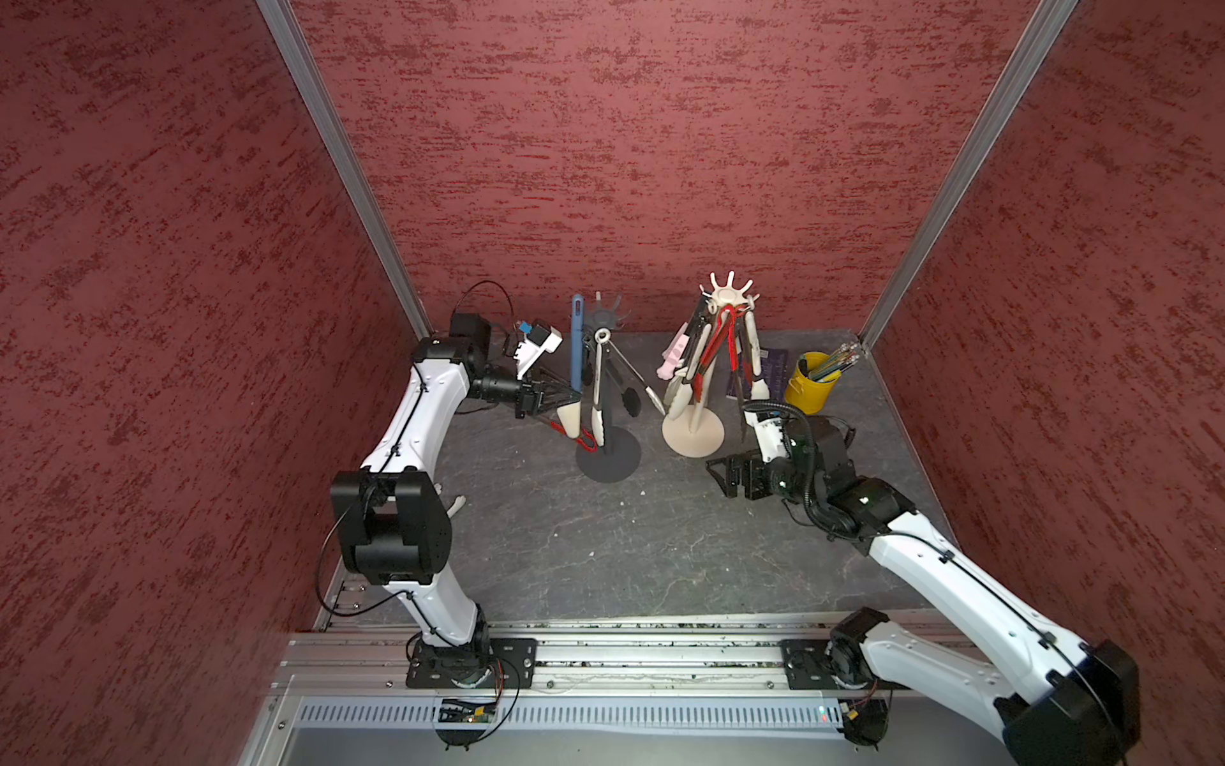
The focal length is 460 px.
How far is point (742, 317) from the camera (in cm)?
74.0
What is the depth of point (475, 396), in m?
0.704
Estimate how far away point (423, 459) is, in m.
0.494
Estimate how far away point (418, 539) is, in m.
0.469
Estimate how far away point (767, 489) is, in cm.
68.5
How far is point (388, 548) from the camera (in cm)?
48.1
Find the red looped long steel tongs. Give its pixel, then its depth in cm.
(735, 313), 71.8 cm
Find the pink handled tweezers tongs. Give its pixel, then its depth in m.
(672, 357), 0.800 m
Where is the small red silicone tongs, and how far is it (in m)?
(730, 311), 0.704 m
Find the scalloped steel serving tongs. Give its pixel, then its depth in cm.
(679, 389), 82.2 cm
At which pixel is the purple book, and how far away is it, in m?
(775, 365), 1.160 m
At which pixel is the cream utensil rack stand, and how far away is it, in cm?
(693, 432), 103.8 cm
